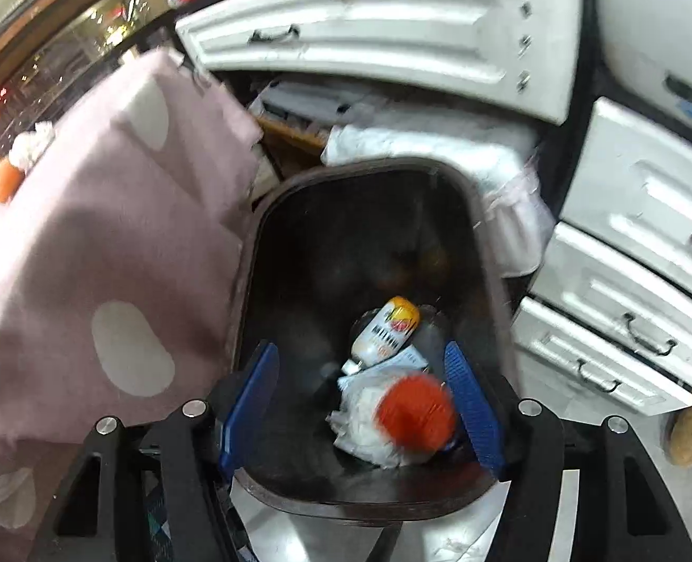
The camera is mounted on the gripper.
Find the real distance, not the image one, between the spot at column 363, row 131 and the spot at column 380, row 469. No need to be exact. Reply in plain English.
approx 19 inches
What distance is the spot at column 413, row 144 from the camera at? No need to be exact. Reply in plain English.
It's 16 inches away.
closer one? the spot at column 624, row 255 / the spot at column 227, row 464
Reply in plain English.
Pretty sure it's the spot at column 227, row 464.
